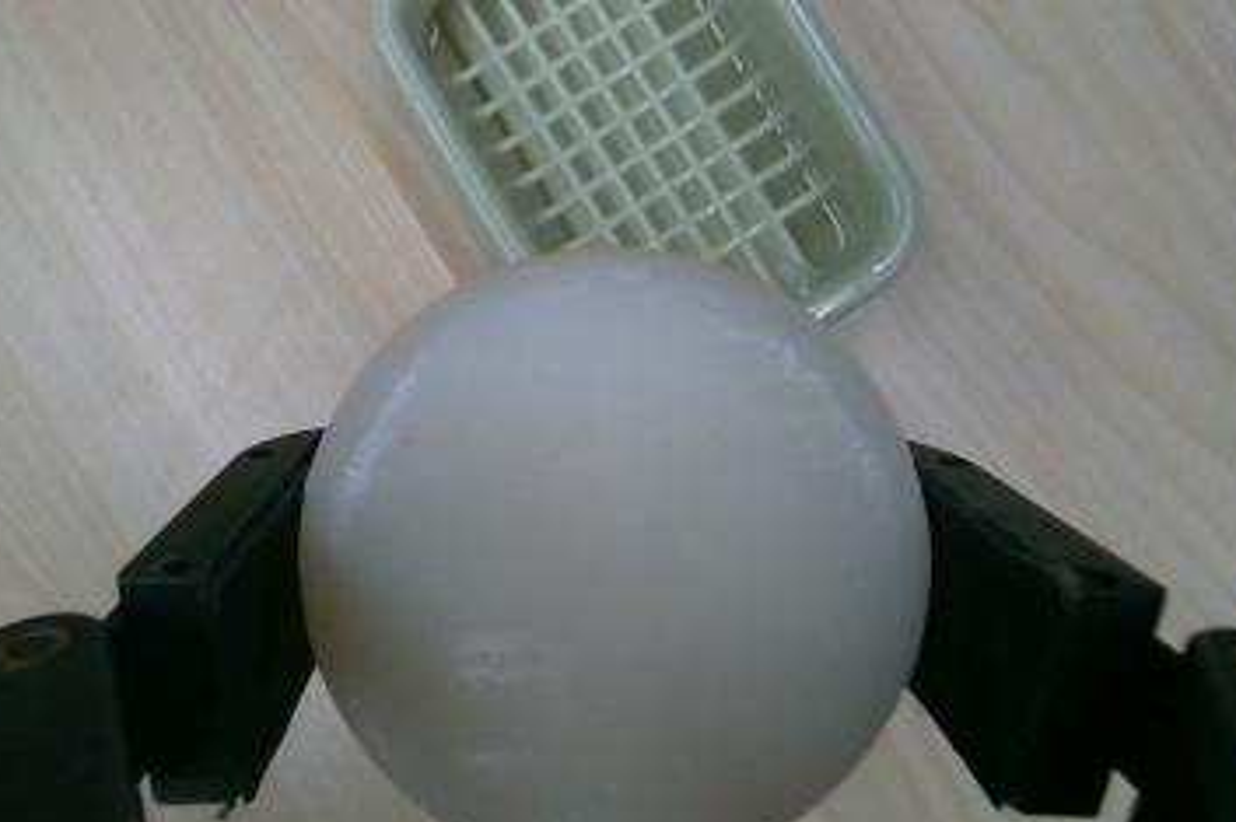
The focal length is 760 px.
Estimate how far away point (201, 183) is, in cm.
20.2
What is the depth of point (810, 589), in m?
0.07
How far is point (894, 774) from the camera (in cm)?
19.8
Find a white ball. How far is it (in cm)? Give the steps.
Location: (618, 561)
Endpoints: (302, 545), (926, 545)
Span in pixels = 926 - 302 = 624 px
Physical span ~ 6.3 cm
Distance = focal length * physical span / span in pixels = 760 * 6.3 / 624 = 7.7 cm
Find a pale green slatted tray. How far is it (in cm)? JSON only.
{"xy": [660, 124], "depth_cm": 18.9}
